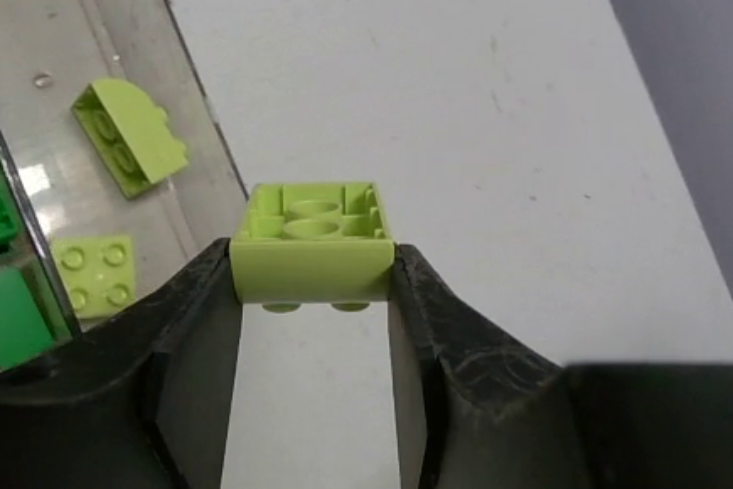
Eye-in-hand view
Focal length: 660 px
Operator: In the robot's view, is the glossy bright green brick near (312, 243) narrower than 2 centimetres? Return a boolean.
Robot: false
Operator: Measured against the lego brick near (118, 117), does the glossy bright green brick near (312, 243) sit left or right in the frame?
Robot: right
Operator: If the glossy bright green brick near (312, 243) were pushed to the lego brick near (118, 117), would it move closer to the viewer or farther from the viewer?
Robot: farther
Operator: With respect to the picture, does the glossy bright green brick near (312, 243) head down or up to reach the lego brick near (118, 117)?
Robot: up
